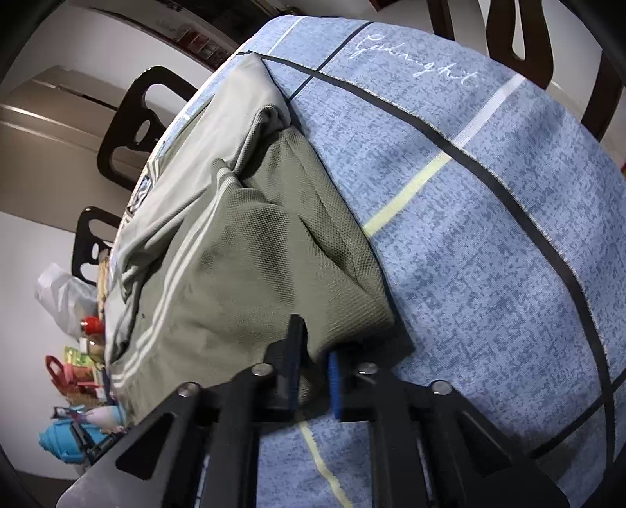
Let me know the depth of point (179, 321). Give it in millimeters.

~171 millimeters.

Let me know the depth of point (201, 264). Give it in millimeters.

~158 millimeters.

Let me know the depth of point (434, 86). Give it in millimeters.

~101 millimeters.

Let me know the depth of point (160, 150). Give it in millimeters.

~395 millimeters.

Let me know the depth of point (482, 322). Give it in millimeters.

~79 millimeters.

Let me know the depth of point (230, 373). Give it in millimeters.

~135 millimeters.

